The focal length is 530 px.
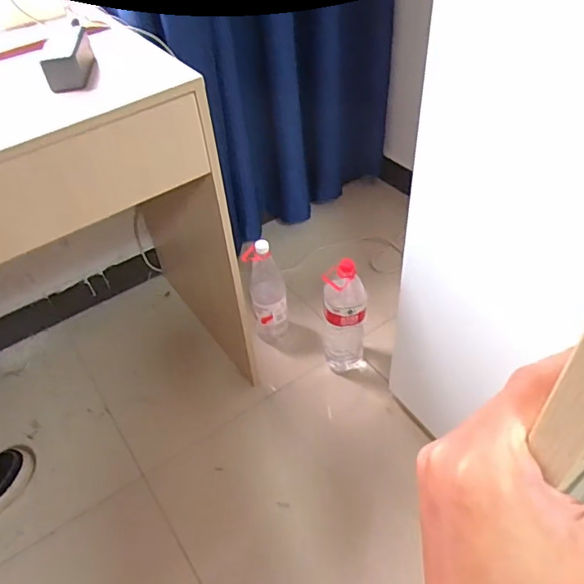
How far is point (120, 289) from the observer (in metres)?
1.609

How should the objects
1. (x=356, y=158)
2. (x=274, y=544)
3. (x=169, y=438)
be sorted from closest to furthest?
(x=274, y=544), (x=169, y=438), (x=356, y=158)

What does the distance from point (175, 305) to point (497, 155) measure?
3.290 feet

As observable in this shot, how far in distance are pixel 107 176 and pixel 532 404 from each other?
0.751m

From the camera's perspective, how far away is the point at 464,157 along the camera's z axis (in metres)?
0.768

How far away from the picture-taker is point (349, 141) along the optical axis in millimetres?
1720

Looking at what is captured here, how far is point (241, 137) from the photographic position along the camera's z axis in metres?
1.432

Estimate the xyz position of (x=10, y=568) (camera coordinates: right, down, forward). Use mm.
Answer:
(-561, 549, 1045)

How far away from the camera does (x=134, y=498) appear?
1101 mm

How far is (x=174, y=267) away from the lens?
4.863ft

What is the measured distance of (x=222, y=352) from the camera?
1380 mm

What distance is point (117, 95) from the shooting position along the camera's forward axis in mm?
781

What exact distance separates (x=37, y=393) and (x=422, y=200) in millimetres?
1101

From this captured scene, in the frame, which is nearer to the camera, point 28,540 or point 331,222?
point 28,540

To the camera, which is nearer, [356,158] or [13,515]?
[13,515]

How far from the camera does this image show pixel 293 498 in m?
1.085

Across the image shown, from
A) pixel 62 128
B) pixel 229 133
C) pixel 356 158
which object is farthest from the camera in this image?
pixel 356 158

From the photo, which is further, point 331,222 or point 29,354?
point 331,222

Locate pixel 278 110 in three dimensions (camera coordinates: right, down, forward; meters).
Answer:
(-0.038, -0.506, 1.461)

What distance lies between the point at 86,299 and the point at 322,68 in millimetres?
967

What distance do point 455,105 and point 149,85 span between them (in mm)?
452

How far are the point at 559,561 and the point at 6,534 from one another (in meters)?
1.200

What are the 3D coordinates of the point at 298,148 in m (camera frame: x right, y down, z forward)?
(0.018, -0.429, 1.570)
